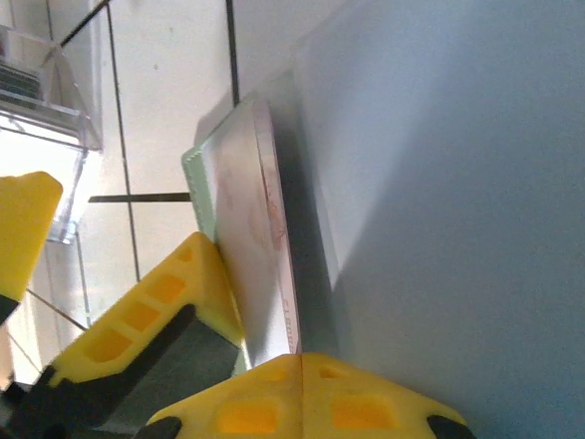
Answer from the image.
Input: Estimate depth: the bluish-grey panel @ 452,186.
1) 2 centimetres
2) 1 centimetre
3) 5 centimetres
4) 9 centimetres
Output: 4) 9 centimetres
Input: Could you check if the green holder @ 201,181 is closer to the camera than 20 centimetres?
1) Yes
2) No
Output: 1) Yes
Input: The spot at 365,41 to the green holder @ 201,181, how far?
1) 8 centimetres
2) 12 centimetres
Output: 1) 8 centimetres
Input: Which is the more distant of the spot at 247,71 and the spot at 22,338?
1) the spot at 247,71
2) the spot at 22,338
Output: 2) the spot at 22,338
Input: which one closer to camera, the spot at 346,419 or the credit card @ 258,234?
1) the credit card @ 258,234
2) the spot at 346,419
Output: 2) the spot at 346,419
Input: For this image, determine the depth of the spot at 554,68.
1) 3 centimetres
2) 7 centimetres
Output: 2) 7 centimetres
